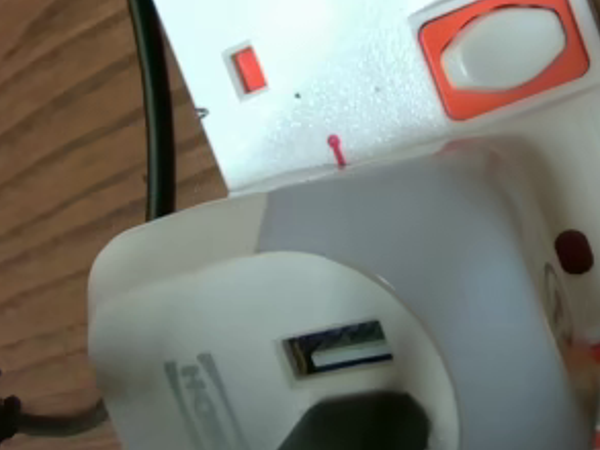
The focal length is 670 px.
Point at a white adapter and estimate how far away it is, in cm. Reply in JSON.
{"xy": [359, 281], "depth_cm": 7.3}
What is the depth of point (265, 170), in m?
0.113
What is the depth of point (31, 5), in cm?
16.1
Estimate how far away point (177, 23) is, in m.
0.115
